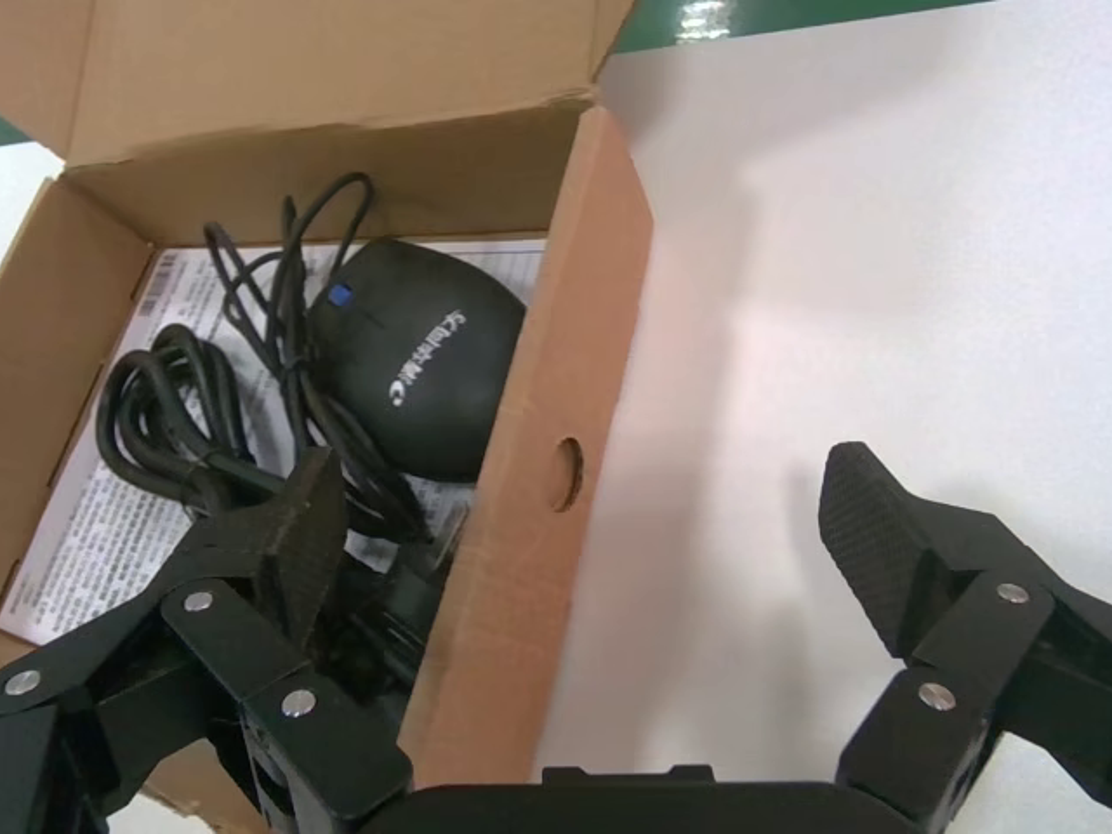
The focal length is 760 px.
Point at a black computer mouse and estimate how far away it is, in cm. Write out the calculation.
Location: (410, 317)
Edges: (377, 446), (435, 251)
Apparent span = √((435 - 377)² + (446 - 251)²) = 203 px
Physical span ≈ 5.5 cm
Depth = focal length · physical span / apparent span = 760 · 5.5 / 203 = 20.6 cm
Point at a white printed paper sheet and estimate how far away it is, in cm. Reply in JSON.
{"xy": [110, 529], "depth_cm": 26.5}
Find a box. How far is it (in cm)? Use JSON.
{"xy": [207, 105], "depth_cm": 23.9}
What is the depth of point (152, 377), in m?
0.24
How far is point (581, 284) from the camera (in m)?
0.17
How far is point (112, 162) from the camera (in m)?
0.26
